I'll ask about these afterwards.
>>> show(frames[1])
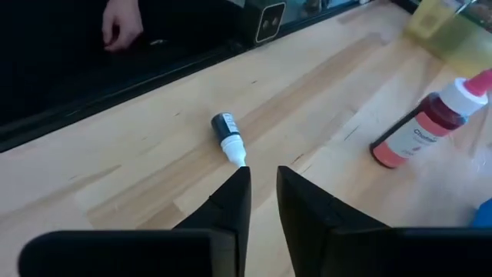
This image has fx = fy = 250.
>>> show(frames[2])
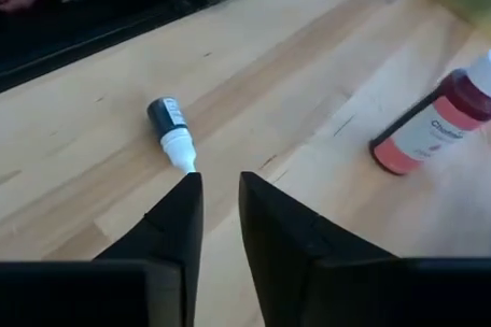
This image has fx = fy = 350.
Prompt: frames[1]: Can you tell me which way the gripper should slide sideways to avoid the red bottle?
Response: Left.

